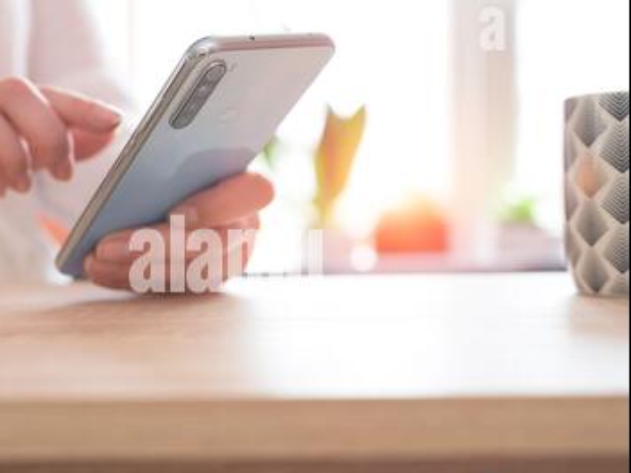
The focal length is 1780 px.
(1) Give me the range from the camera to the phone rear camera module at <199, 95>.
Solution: approximately 77 centimeters
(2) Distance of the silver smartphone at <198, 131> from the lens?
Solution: approximately 80 centimeters
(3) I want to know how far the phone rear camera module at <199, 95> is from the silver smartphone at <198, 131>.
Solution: approximately 3 centimeters
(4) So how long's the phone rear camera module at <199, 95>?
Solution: approximately 4 centimeters
